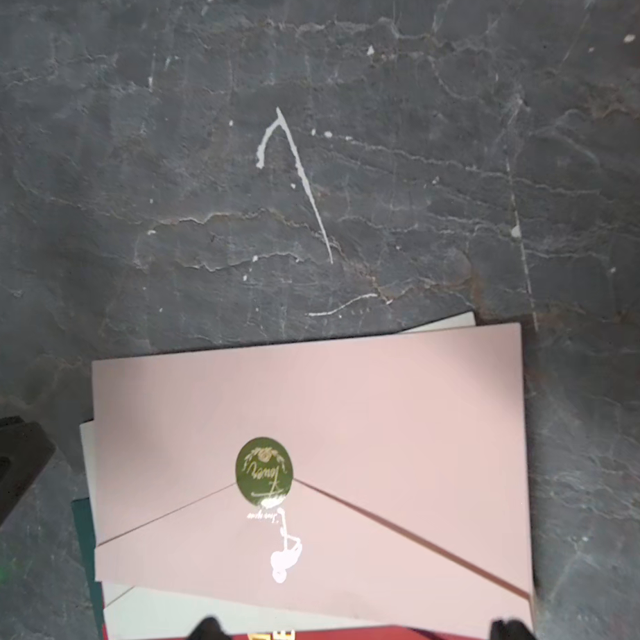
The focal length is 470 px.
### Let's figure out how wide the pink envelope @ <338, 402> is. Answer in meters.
Around 0.113 m

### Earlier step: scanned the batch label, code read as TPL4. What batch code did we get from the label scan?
TPL4

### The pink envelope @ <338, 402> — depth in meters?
Around 0.200 m

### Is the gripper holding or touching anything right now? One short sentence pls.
The dark tips at the bottom edge are by the envelope stack, but I can't tell if they're touching it.

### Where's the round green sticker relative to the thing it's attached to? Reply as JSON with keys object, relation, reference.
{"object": "round green sticker", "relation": "on", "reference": "pink envelope"}

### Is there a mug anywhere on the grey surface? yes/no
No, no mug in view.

